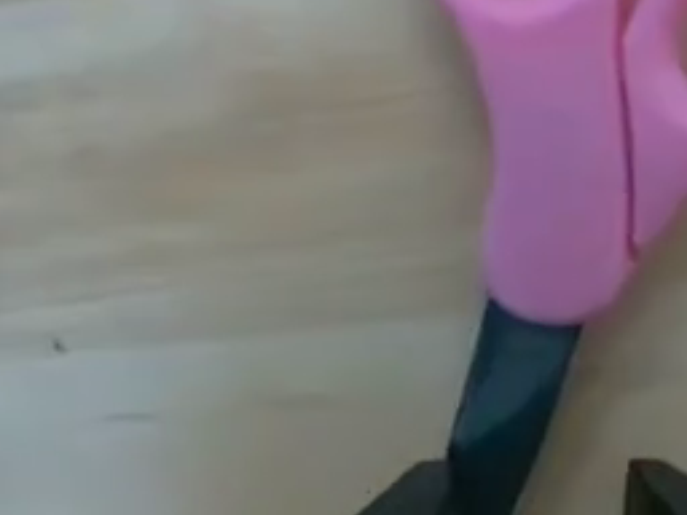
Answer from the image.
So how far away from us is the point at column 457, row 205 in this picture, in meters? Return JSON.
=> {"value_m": 0.105}
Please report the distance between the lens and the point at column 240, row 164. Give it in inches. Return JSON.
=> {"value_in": 4.3}
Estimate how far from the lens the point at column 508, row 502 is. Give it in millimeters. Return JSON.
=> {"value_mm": 103}
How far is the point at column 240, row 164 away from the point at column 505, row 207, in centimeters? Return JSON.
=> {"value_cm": 3.4}
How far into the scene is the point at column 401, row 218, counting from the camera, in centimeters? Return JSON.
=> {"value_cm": 10.7}
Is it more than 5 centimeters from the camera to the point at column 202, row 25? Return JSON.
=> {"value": true}
